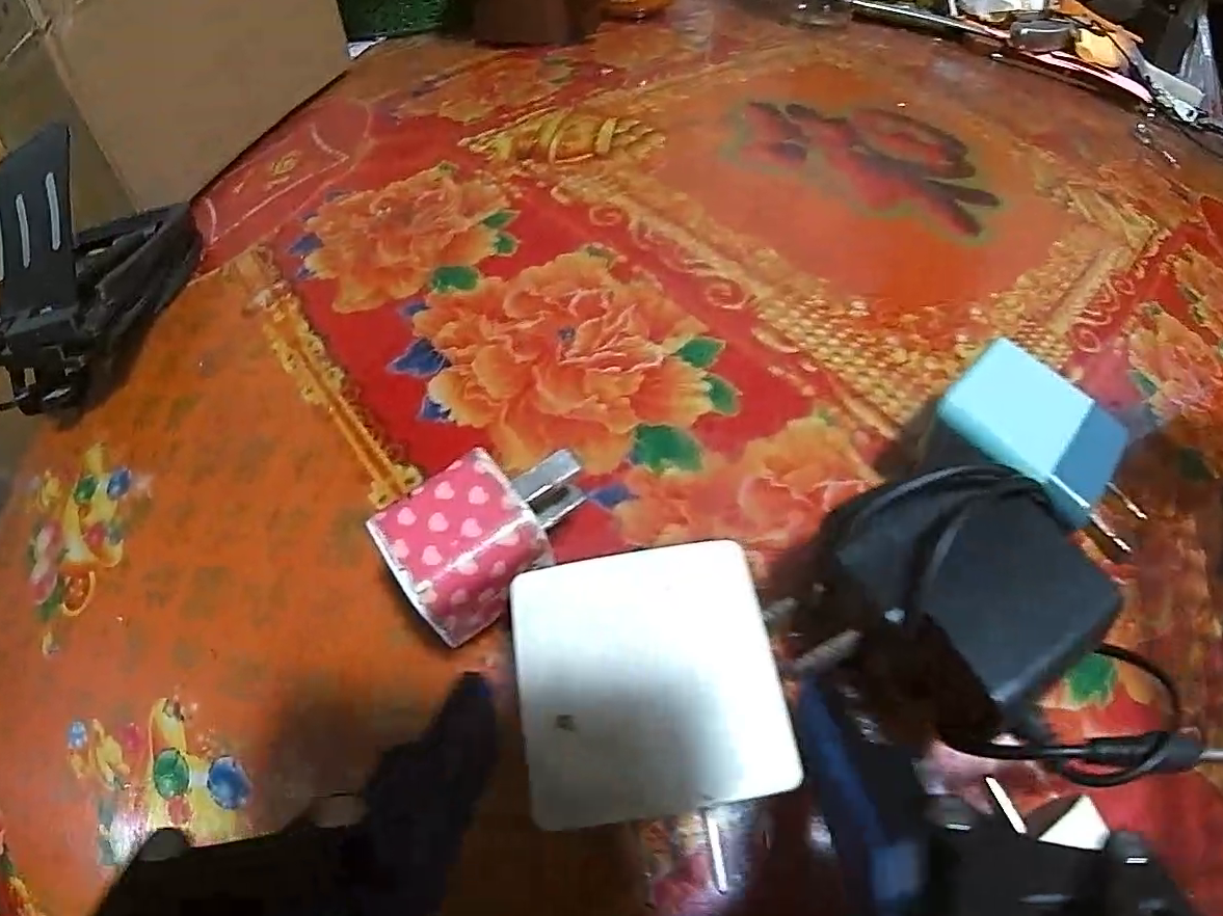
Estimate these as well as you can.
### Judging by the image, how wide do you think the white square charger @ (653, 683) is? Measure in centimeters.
4.6cm.

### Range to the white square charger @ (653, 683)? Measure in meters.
0.110m.

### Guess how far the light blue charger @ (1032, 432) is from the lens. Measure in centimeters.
13.0cm.

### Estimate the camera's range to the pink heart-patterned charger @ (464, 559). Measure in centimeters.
11.7cm.

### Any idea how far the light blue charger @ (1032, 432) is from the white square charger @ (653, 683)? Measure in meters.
0.104m.

